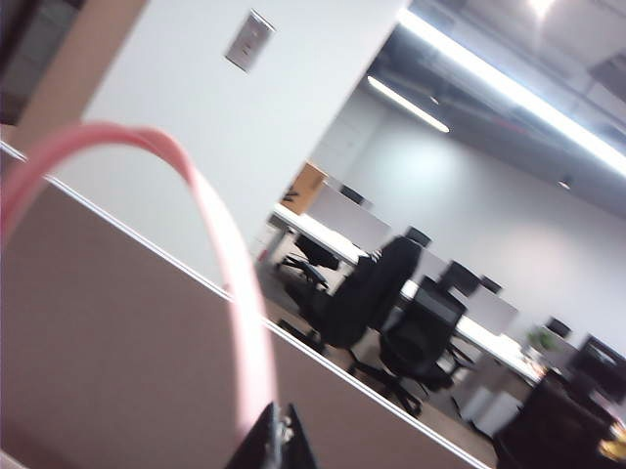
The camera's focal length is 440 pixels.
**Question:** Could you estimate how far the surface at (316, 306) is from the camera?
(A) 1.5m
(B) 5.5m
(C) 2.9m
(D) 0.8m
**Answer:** (C)

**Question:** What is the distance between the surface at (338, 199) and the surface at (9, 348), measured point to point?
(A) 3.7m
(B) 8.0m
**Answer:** (A)

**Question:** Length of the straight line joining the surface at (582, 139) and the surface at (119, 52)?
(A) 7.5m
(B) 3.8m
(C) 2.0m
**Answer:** (B)

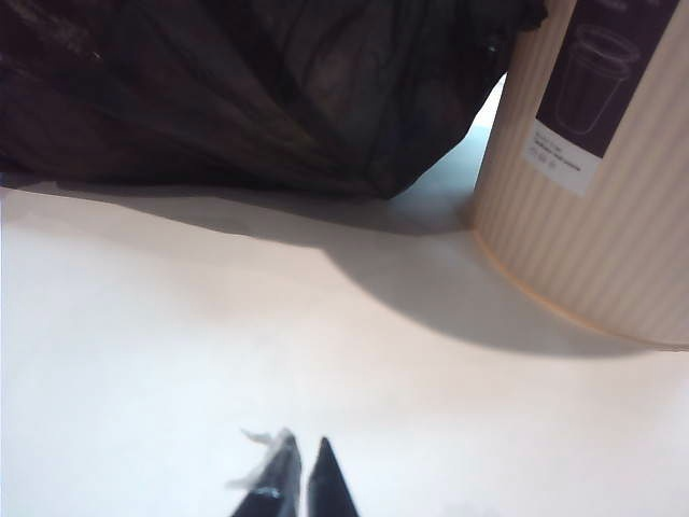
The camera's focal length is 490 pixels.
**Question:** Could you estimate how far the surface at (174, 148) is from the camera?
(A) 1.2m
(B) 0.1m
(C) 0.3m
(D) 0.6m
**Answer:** (C)

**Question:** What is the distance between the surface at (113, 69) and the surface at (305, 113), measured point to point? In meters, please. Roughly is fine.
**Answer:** 0.1m

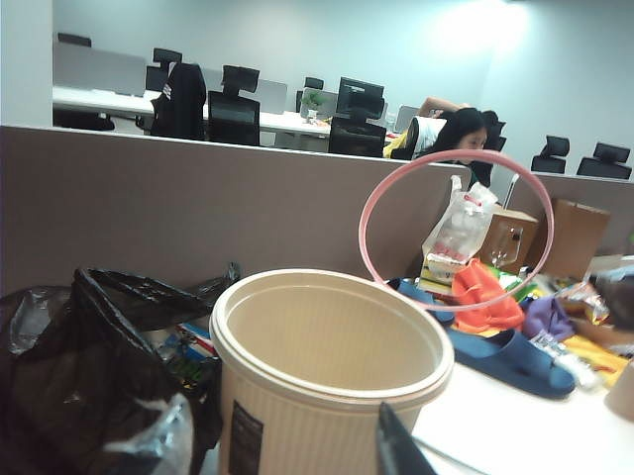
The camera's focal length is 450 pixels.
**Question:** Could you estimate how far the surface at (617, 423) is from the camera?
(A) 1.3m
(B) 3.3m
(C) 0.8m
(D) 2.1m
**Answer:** (C)

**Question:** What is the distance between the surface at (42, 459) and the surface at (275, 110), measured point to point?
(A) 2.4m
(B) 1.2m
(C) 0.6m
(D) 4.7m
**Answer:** (D)

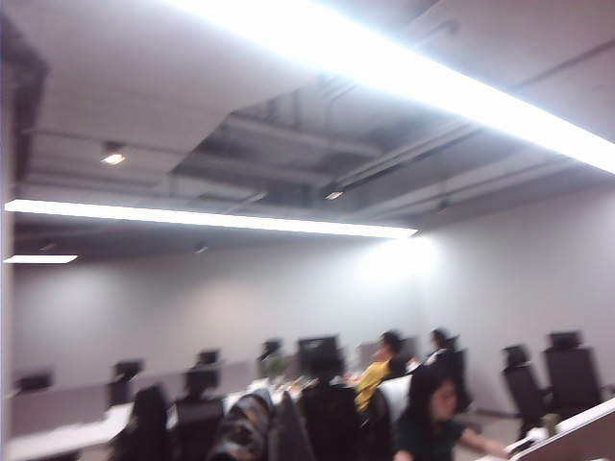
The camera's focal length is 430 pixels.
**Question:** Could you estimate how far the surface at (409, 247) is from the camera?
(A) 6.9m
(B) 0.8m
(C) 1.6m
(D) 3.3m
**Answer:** (A)

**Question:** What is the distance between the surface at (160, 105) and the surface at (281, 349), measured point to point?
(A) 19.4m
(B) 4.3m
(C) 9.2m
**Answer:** (B)

